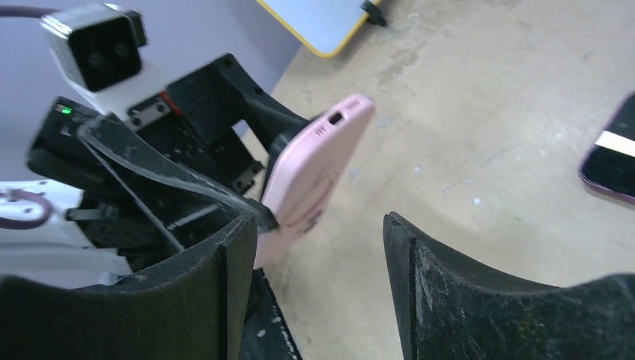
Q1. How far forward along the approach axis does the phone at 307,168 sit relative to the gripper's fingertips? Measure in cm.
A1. 2.5cm

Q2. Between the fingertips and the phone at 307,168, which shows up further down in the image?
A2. the fingertips

